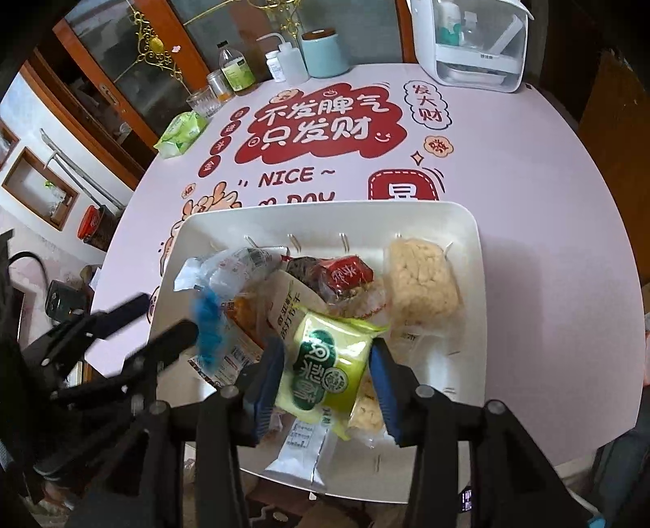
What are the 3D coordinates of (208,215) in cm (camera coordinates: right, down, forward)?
(-13.5, -7.4, 25.6)

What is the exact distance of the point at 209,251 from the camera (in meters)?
0.300

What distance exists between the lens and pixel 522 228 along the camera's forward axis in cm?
24.7

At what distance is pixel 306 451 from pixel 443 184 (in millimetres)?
345

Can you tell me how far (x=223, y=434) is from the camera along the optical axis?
58 mm

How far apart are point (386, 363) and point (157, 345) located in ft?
0.402

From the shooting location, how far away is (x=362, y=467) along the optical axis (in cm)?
19.8

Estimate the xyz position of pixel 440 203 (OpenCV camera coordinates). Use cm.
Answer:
(9.8, -6.5, 19.0)

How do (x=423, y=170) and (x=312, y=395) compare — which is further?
(x=423, y=170)

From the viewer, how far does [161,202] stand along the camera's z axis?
0.439 metres

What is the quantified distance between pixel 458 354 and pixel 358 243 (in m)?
0.153

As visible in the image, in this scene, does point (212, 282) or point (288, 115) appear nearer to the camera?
point (212, 282)

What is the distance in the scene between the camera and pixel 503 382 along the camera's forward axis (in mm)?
197

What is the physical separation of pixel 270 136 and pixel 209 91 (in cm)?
37.4

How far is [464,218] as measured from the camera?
185mm

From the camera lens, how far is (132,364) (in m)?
0.094

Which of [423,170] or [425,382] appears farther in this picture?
[423,170]
